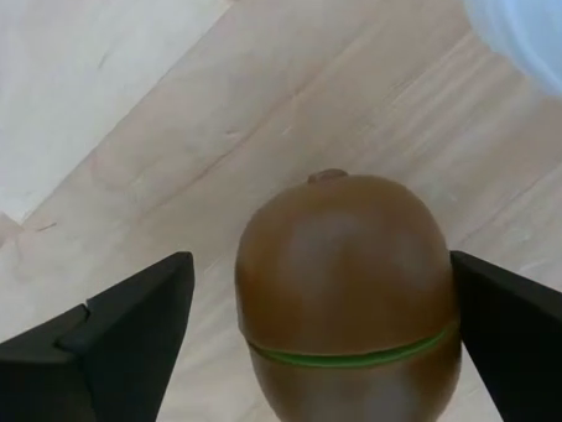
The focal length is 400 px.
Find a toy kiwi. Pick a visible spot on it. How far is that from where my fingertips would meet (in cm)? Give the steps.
Where the fingertips would meet: at (322, 273), depth ~ 11.0 cm
Toy kiwi: at (349, 306), depth ~ 8.1 cm
Ahead = object depth - fingertip depth = 8.1 - 11.0 = -2.9 cm
Right of the fingertips ~ 0.3 cm
Down from the fingertips ~ 0.2 cm
Distance = sqrt(ahead**2 + right**2 + down**2) = sqrt((-2.9)**2 + 0.3**2 + 0.2**2) = 2.9 cm
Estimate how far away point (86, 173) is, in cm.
11.4
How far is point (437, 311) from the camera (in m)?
0.085
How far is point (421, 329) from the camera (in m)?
0.083
